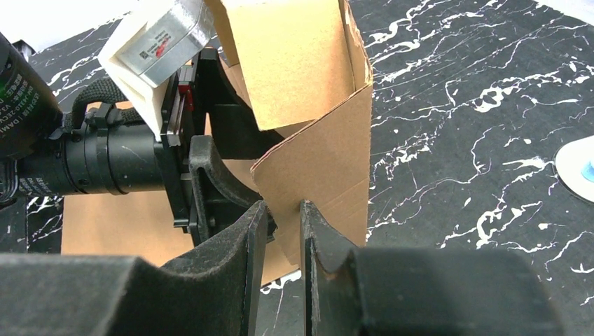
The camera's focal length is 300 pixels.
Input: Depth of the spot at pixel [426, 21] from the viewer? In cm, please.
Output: Looks like 42.2 cm.
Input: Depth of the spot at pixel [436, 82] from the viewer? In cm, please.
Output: Looks like 35.9 cm.
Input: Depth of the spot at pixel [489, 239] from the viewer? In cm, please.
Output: Looks like 25.5 cm.
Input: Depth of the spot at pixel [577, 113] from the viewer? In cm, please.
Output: Looks like 30.5 cm.
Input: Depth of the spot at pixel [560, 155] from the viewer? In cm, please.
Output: Looks like 28.3 cm.
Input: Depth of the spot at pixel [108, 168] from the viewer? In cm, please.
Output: Looks like 18.9 cm.
